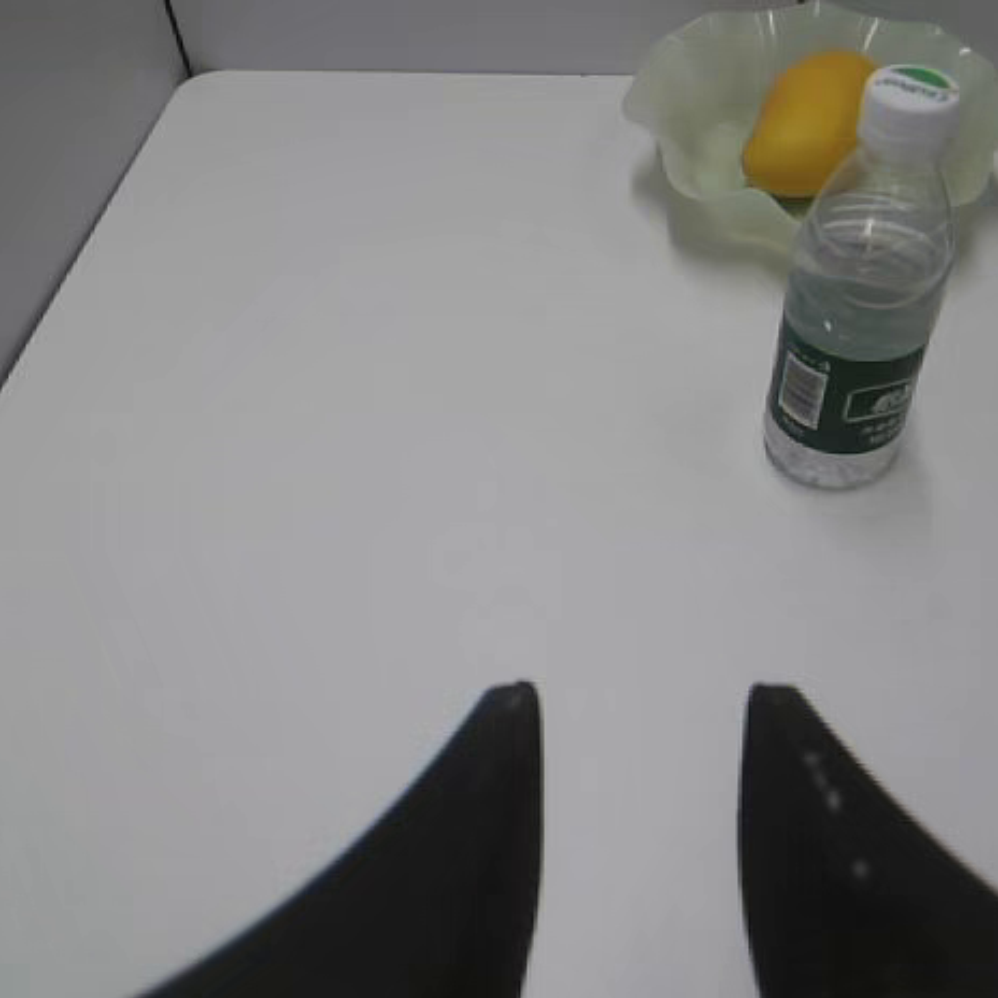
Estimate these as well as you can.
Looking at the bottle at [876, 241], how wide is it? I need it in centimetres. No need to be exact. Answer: Somewhere near 6 centimetres.
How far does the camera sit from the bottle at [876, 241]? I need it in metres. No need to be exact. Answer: Around 0.37 metres.
